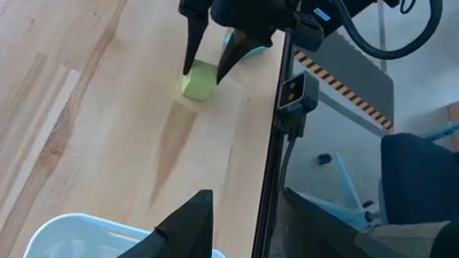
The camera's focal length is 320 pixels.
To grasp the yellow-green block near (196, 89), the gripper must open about 3.5 cm.
